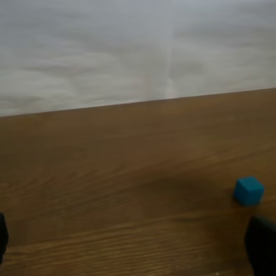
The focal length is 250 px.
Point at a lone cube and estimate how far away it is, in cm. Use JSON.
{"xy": [249, 190], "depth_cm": 32.5}
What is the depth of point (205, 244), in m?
0.285
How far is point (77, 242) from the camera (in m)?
0.292
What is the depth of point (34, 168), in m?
0.421
